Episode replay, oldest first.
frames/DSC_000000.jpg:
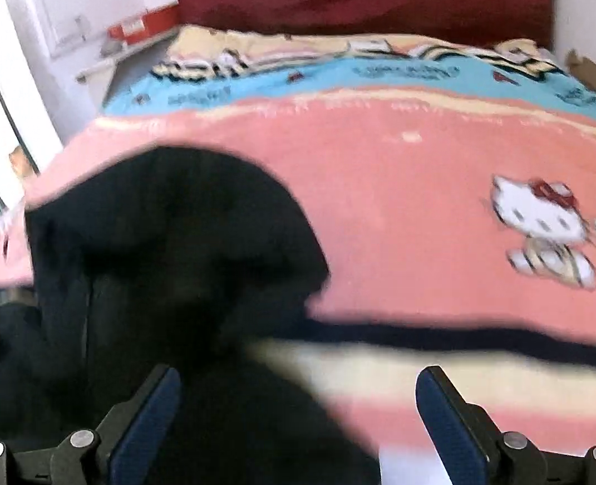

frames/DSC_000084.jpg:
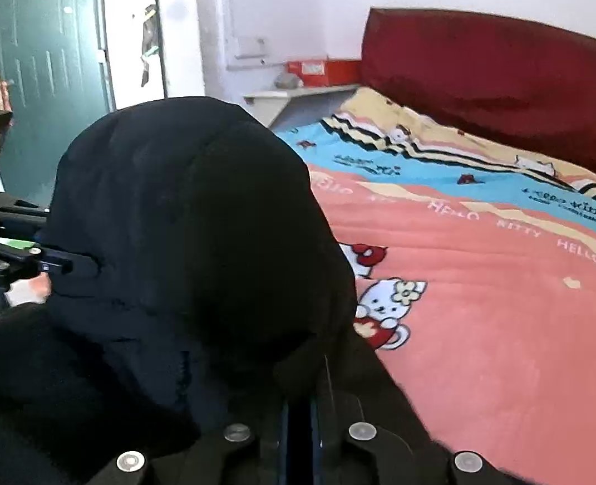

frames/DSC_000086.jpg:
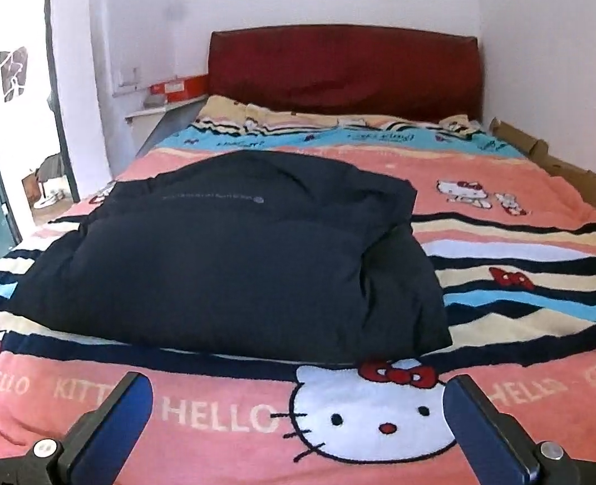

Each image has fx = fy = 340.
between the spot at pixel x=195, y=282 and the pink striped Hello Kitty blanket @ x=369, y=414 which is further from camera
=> That's the spot at pixel x=195, y=282.
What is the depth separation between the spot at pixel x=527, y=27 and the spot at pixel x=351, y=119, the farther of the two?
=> The gap is 59.5 centimetres.
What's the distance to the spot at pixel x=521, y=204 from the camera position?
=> 72.1 centimetres.
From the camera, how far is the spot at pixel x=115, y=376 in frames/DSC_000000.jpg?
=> Roughly 23.9 centimetres from the viewpoint.
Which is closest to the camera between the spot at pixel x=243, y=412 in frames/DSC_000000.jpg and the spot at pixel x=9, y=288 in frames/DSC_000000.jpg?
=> Should be the spot at pixel x=243, y=412 in frames/DSC_000000.jpg.
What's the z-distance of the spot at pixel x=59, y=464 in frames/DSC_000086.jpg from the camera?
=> I'd say 5.2 centimetres.
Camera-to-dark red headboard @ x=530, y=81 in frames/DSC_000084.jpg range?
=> Estimated at 90.7 centimetres.
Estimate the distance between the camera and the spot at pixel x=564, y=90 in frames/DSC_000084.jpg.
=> Estimated at 83.6 centimetres.
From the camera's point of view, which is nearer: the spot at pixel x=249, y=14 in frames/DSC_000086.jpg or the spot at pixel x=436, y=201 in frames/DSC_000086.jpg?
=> The spot at pixel x=436, y=201 in frames/DSC_000086.jpg, I think.
